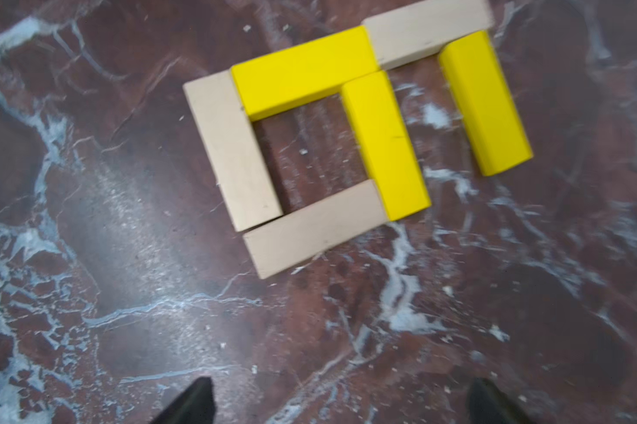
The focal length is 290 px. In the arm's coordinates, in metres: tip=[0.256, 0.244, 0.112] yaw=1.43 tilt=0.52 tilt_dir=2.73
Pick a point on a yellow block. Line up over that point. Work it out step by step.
Yellow block: at (471, 67)
Spot straight below the gripper: (317, 307)
Offset right in the picture ≈ 0.104 m
Offset up in the picture ≈ 0.155 m
Picture right, in the arm's axes = (cos(yaw), sin(yaw)) = (cos(1.43), sin(1.43)) = (0.140, 0.990)
Picture up, in the arm's axes = (-sin(yaw), cos(yaw)) = (-0.990, 0.140)
Move = offset right * picture right + offset up * picture up = 0.104 * (0.140, 0.990) + 0.155 * (-0.990, 0.140) = (-0.139, 0.125) m
Goal = tip + move = (0.256, 0.244) + (-0.139, 0.125) = (0.117, 0.369) m
Distance to move = sqrt((-0.139)^2 + 0.125^2) = 0.187 m
Lined up before the move (within 0.02 m)? 0.187 >= 0.02, so no
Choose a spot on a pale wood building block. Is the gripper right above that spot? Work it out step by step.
Pale wood building block: at (410, 31)
Spot straight below the gripper: (317, 307)
Offset right in the picture ≈ 0.060 m
Offset up in the picture ≈ 0.174 m
Picture right, in the arm's axes = (cos(yaw), sin(yaw)) = (cos(1.43), sin(1.43)) = (0.140, 0.990)
Picture up, in the arm's axes = (-sin(yaw), cos(yaw)) = (-0.990, 0.140)
Move = offset right * picture right + offset up * picture up = 0.060 * (0.140, 0.990) + 0.174 * (-0.990, 0.140) = (-0.164, 0.084) m
Goal = tip + move = (0.256, 0.244) + (-0.164, 0.084) = (0.092, 0.328) m
Distance to move = sqrt((-0.164)^2 + 0.084^2) = 0.184 m
Lined up (within 0.02 m)? 0.184 >= 0.02, so no
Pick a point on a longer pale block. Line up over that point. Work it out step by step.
Longer pale block: at (223, 123)
Spot straight below the gripper: (317, 307)
Offset right in the picture ≈ -0.060 m
Offset up in the picture ≈ 0.111 m
Picture right, in the arm's axes = (cos(yaw), sin(yaw)) = (cos(1.43), sin(1.43)) = (0.140, 0.990)
Picture up, in the arm's axes = (-sin(yaw), cos(yaw)) = (-0.990, 0.140)
Move = offset right * picture right + offset up * picture up = -0.060 * (0.140, 0.990) + 0.111 * (-0.990, 0.140) = (-0.118, -0.044) m
Goal = tip + move = (0.256, 0.244) + (-0.118, -0.044) = (0.138, 0.200) m
Distance to move = sqrt((-0.118)^2 + (-0.044)^2) = 0.126 m
Lined up before the move (within 0.02 m)? 0.126 >= 0.02, so no
